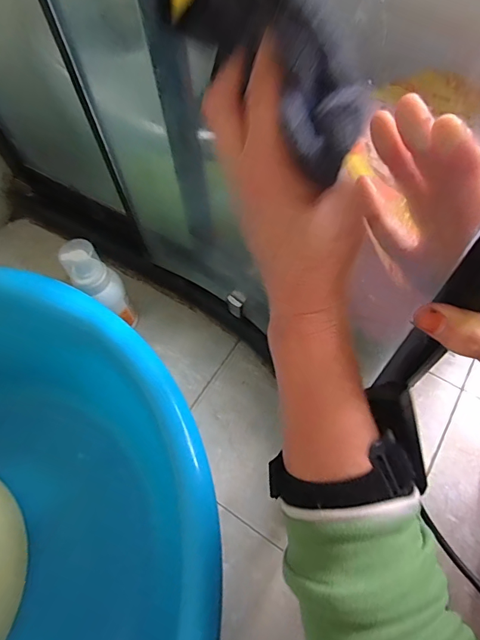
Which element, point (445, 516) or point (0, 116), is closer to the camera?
point (445, 516)

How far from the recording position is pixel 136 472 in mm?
549

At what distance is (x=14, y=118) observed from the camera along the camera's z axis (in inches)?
22.18

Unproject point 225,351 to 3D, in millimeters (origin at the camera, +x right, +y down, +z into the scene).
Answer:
(-21, 46, 623)

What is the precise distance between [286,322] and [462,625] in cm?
19.6

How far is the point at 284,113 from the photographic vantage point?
186mm

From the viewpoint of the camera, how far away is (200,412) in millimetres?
569

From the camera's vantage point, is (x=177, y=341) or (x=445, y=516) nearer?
(x=445, y=516)

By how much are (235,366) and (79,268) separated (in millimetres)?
256

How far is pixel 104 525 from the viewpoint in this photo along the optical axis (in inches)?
22.08

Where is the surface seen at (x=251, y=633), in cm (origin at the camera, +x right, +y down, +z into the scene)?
(1.2, 33.5, 45.7)

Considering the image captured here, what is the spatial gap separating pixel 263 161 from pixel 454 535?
1.668 ft

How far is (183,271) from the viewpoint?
1.949 feet

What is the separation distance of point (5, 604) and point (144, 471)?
7.42 inches

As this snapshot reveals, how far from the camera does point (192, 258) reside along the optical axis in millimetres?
546

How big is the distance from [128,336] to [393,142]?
307 millimetres

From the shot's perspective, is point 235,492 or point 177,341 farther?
point 177,341

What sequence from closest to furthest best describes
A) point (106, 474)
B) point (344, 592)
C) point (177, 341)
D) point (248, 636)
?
point (344, 592) < point (248, 636) < point (106, 474) < point (177, 341)

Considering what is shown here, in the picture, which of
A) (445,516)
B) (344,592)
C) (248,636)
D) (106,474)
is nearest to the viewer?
(344,592)

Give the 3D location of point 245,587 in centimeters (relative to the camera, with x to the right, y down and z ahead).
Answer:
(0.7, 29.9, 47.7)

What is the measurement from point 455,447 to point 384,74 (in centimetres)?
50.7

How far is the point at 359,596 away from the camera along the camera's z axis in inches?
7.90

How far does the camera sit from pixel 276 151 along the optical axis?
0.635ft
